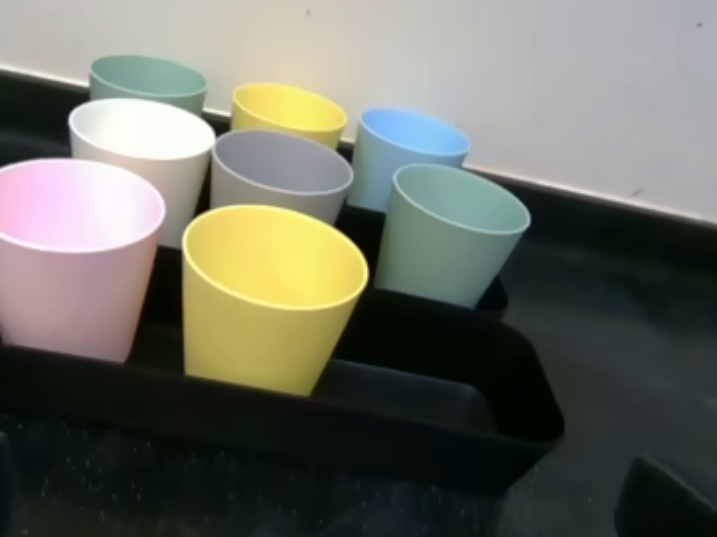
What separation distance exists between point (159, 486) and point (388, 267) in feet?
0.563

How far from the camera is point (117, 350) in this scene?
10.83 inches

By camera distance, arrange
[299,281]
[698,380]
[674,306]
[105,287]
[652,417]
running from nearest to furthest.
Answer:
[105,287] < [299,281] < [652,417] < [698,380] < [674,306]

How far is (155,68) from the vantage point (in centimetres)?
42.8

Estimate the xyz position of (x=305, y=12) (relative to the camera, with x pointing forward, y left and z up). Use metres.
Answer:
(0.444, 0.038, 0.177)

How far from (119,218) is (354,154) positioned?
190 millimetres

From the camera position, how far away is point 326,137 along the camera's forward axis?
394 mm

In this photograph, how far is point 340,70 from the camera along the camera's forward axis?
1.528 ft

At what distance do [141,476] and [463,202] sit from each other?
234 mm

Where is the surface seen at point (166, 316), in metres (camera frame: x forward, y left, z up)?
(0.332, 0.103, -0.026)

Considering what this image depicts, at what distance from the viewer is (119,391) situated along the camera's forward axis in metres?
0.253

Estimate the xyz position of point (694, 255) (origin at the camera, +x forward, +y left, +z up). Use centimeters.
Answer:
(55.2, -26.9, 1.0)

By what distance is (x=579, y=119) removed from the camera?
0.498 metres

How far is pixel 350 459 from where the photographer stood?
11.08 inches

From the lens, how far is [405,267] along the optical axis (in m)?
0.351

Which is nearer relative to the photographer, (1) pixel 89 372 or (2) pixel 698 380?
(1) pixel 89 372

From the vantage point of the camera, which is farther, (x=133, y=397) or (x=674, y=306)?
(x=674, y=306)

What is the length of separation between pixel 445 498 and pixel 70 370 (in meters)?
0.173

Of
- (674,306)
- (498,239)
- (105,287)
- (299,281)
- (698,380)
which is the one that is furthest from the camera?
(674,306)

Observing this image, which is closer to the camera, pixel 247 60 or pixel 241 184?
pixel 241 184

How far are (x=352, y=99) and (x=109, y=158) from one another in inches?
8.76

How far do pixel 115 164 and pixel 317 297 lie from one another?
0.118 metres

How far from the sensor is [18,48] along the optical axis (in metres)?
0.442
